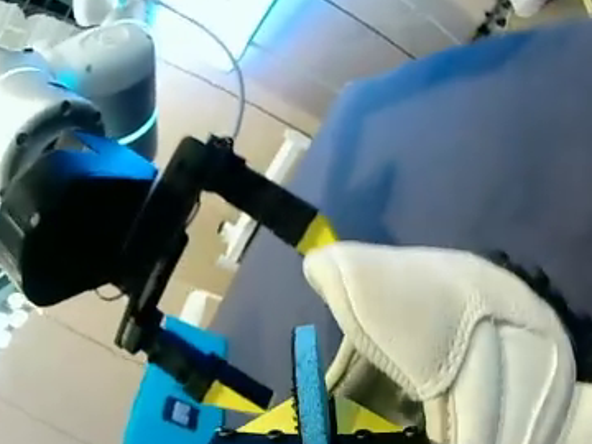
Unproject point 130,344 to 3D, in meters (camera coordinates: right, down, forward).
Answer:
(-0.099, 0.069, 0.180)

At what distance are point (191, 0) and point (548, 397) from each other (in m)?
1.979

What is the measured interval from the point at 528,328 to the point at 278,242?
629 millimetres

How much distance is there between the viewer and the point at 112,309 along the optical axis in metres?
2.266

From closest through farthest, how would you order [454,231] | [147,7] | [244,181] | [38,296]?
[38,296] → [244,181] → [454,231] → [147,7]

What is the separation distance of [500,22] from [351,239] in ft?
7.587

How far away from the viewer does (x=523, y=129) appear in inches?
8.17

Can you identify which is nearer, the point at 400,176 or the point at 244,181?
the point at 244,181

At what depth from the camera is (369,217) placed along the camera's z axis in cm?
37.4

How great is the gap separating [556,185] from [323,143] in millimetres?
641

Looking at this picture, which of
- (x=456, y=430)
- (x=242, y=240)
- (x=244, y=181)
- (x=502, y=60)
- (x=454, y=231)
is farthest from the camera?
(x=242, y=240)

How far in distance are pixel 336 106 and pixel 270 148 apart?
1335mm

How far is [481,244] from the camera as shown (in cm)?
20.0

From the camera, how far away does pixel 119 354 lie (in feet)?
6.897

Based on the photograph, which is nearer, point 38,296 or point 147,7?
point 38,296

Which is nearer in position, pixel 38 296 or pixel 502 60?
pixel 38 296

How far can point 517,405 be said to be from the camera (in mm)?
75

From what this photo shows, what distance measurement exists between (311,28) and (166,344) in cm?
202.8

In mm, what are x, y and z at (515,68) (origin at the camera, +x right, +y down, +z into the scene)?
(192, -146, 246)

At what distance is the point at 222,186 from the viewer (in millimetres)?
169

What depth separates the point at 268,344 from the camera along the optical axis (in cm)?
46.2

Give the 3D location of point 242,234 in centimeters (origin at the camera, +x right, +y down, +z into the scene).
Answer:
(-28.4, 6.3, 183.5)

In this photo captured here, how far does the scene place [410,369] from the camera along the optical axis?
0.080m
